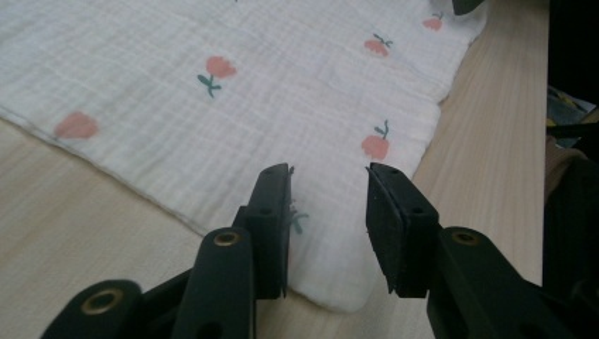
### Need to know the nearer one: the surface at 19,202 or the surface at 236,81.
The surface at 19,202 sits closer.

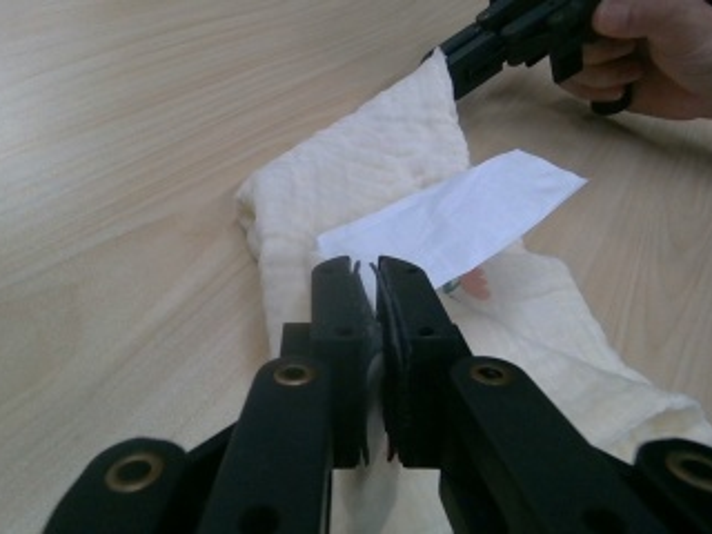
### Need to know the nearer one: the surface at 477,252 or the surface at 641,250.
The surface at 477,252 sits closer.

